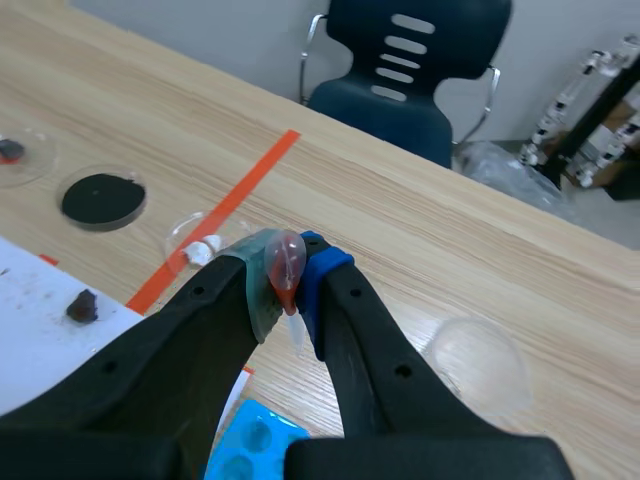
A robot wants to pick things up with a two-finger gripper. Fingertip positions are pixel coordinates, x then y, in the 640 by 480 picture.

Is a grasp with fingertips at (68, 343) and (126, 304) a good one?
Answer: No

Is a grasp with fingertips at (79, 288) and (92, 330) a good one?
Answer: Yes

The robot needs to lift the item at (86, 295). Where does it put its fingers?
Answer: [[58, 326], [110, 296]]

